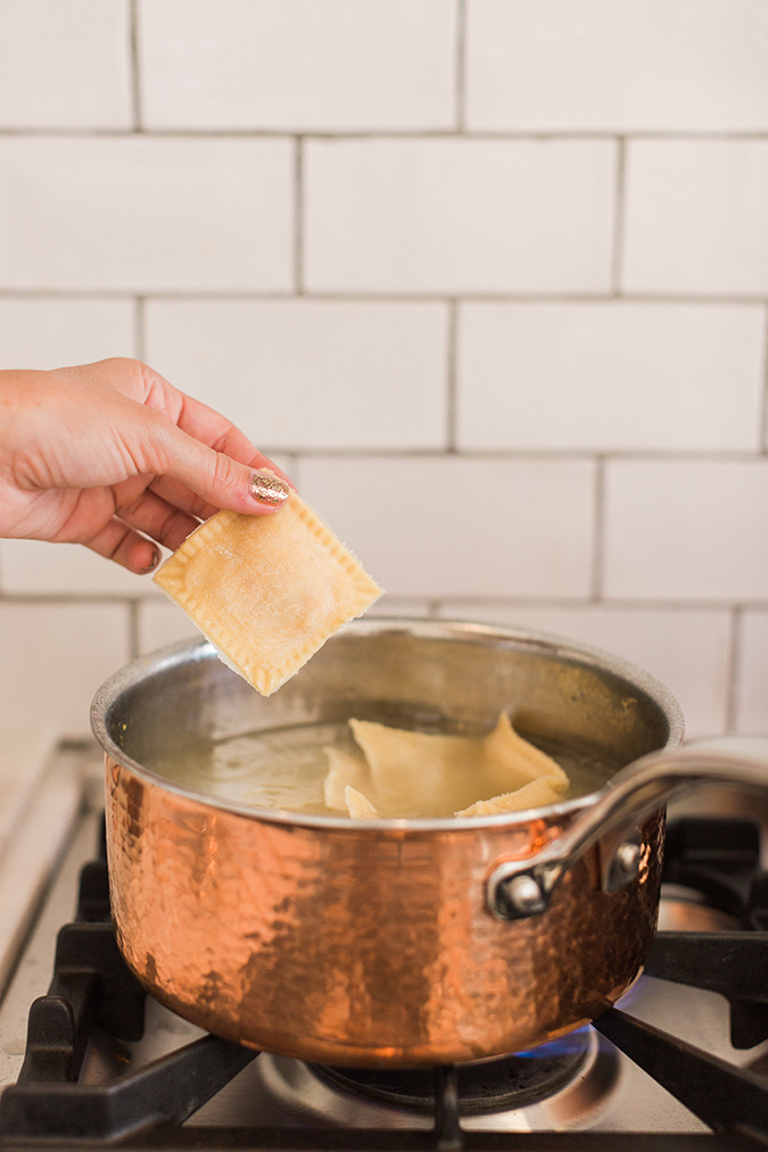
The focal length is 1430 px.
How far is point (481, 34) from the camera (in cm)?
58.0
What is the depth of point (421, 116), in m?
0.585
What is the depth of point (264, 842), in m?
0.392
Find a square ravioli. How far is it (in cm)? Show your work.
Location: (266, 589)
Edge pixels: (154, 578), (377, 598)
Size in pixels = √((377 − 154)² + (598 − 578)²) = 224 px
Real size ≈ 7.5 cm
Depth = focal length × real size / size in pixels = 1430 × 7.5 / 224 = 47.9 cm
